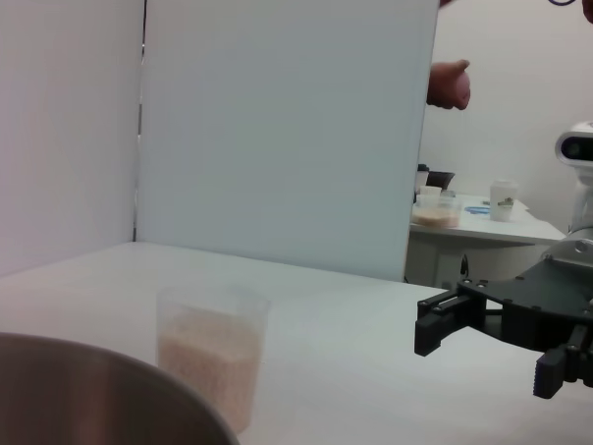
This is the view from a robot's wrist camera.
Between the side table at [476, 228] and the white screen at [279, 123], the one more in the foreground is the white screen.
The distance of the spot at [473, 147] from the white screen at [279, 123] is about 178.6 cm.
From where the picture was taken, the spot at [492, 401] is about 44.1 cm away.
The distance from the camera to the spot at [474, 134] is 240.7 cm.
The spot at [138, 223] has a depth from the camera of 87.5 cm.
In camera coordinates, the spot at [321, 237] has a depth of 80.3 cm.
